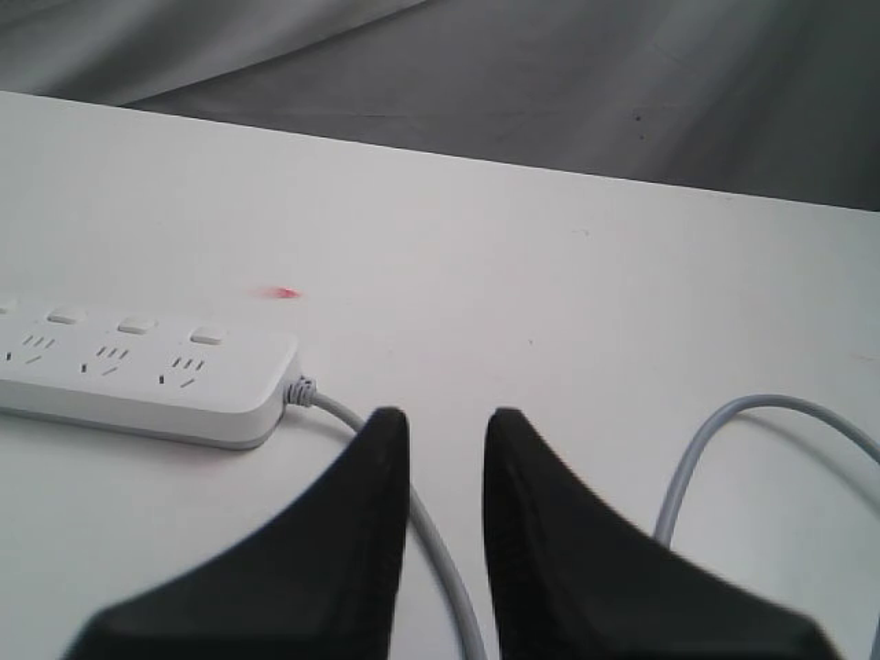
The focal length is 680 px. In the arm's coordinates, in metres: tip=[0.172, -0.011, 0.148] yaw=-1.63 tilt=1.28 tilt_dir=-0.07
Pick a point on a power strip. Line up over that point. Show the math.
Power strip: at (169, 377)
Going straight down, the gripper lands: below the image
Error right in the image ≈ -0.133 m
Error up in the image ≈ 0.183 m
Image right, in the arm's axes = (cos(yaw), sin(yaw)) = (cos(-1.63), sin(-1.63)) = (-0.059, -0.998)
Image up, in the arm's axes = (-sin(yaw), cos(yaw)) = (0.998, -0.059)
Move = error right × image right + error up × image up = -0.133 × (-0.059, -0.998) + 0.183 × (0.998, -0.059) = (0.190, 0.122) m
New position = tip + move = (0.172, -0.011) + (0.190, 0.122) = (0.362, 0.111) m
Length of the move = √(0.190² + 0.122²) = 0.226 m
Lined up to begin with (within 0.02 m)? 0.226 ≥ 0.02, so no
